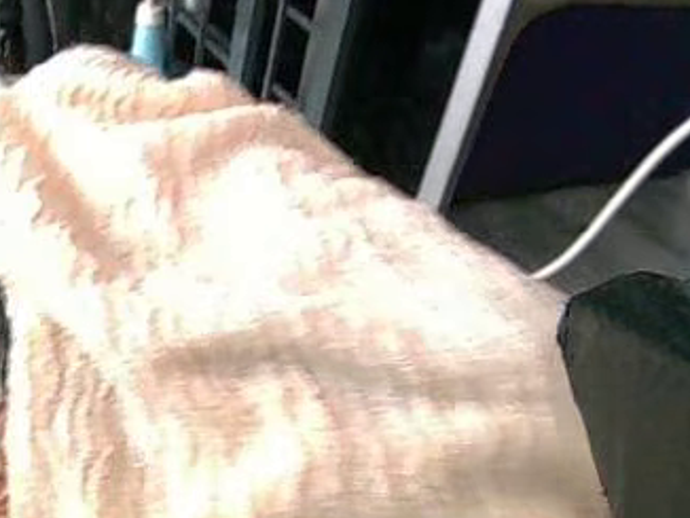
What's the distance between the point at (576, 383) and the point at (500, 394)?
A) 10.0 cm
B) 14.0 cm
A)
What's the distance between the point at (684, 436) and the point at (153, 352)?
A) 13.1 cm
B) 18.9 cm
A)
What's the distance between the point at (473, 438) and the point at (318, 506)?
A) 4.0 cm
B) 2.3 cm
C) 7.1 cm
A)
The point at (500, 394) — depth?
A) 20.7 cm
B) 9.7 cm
A)
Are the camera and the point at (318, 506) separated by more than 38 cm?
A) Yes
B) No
B)
